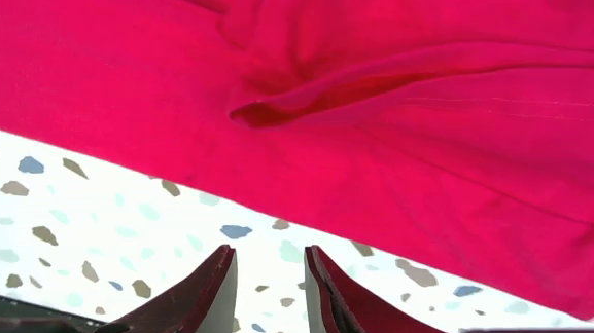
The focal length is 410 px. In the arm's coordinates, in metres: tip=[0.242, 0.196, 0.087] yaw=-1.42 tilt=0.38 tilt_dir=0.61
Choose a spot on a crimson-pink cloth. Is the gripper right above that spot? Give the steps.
Crimson-pink cloth: pixel (393, 101)
Where the gripper would land: (296, 161)
Error right in the picture ≈ 0.045 m
Error up in the picture ≈ 0.036 m
Picture right, in the arm's axes = (cos(yaw), sin(yaw)) = (cos(-1.42), sin(-1.42)) = (0.150, -0.989)
Picture up, in the arm's axes = (-sin(yaw), cos(yaw)) = (0.989, 0.150)
Move = error right × picture right + error up × picture up = 0.045 × (0.150, -0.989) + 0.036 × (0.989, 0.150) = (0.042, -0.039) m
Goal = tip + move = (0.242, 0.196) + (0.042, -0.039) = (0.284, 0.157) m
Length of the move = √(0.042² + (-0.039)²) = 0.057 m
Lined up (within 0.02 m)? 0.057 ≥ 0.02, so no
